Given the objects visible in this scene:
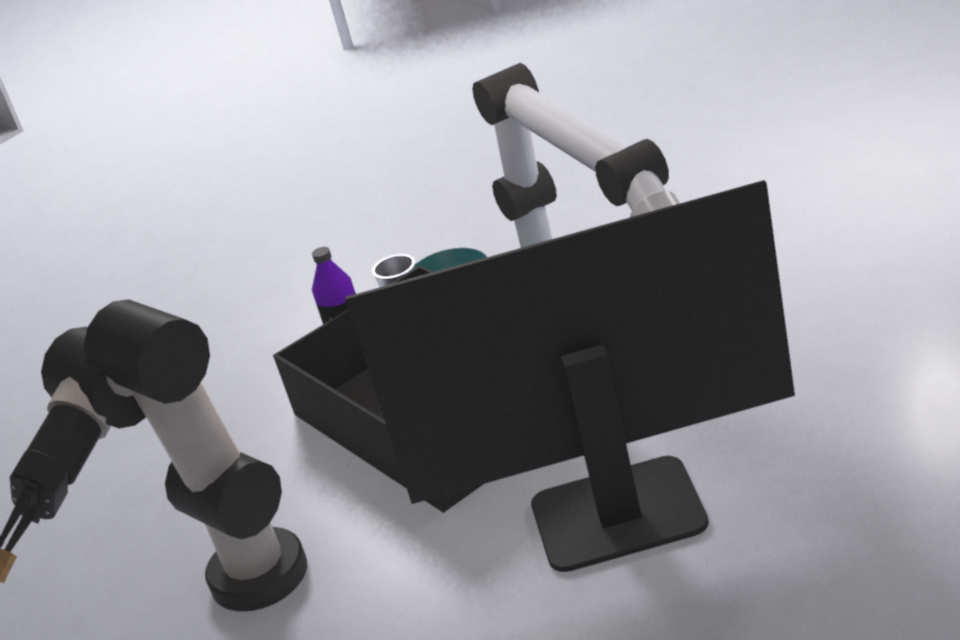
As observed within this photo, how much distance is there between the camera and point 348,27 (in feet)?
12.473

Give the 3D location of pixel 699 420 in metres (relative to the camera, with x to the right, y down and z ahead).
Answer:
(0.289, 0.132, 1.940)

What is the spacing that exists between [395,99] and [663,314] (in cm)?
163.7

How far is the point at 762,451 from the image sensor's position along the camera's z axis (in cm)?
204.7

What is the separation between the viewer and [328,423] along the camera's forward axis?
7.461 feet

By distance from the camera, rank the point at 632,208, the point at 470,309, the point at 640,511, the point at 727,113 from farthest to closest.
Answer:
1. the point at 727,113
2. the point at 632,208
3. the point at 640,511
4. the point at 470,309

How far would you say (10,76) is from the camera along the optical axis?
407.1 centimetres

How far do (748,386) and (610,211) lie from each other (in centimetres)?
83.6

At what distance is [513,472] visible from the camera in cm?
193.4

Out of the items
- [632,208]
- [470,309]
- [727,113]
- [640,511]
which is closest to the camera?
[470,309]

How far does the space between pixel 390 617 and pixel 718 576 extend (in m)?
0.431

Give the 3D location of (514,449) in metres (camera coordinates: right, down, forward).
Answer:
(0.045, 0.168, 1.916)

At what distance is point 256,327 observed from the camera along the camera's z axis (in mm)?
2637

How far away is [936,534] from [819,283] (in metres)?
0.612

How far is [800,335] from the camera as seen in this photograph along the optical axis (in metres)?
2.253

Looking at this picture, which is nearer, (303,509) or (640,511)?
(640,511)

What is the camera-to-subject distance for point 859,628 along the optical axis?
5.716 ft

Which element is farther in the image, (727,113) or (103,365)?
(727,113)

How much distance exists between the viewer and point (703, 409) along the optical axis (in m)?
1.932

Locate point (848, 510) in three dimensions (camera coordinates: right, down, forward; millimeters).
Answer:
(479, 247, 1912)

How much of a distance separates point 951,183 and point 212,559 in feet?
4.560

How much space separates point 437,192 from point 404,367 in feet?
3.733

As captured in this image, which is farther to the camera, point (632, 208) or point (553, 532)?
point (632, 208)
